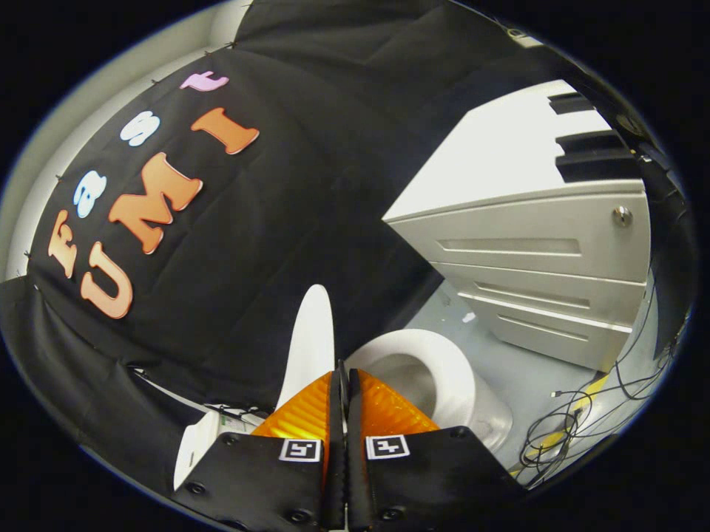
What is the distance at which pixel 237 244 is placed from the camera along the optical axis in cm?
85.1

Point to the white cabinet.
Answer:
(515,154)

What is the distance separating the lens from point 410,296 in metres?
1.234

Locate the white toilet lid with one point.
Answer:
(312, 337)

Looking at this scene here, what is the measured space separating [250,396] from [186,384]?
1.208 feet

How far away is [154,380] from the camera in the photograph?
2.614 feet

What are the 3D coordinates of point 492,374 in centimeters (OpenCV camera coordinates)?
(45.3, 39.6, 61.7)

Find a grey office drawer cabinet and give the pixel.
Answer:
[544, 252]

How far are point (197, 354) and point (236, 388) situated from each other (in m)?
0.323

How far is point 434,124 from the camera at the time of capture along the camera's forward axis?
81.3cm

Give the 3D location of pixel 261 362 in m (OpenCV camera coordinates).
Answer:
(-0.441, 0.523, 1.005)

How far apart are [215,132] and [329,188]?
572mm

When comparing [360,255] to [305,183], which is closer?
[305,183]

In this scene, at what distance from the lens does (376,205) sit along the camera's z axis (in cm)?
102.6

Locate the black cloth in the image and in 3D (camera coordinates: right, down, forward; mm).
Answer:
[322, 184], at (-127, -381, 925)

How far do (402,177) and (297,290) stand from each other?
74.6 centimetres

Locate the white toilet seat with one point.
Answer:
(447, 362)

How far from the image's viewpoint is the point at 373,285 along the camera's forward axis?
1.120 meters

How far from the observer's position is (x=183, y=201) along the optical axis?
2.414 feet

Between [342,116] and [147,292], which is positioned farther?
[342,116]

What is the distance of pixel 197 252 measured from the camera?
31.37 inches
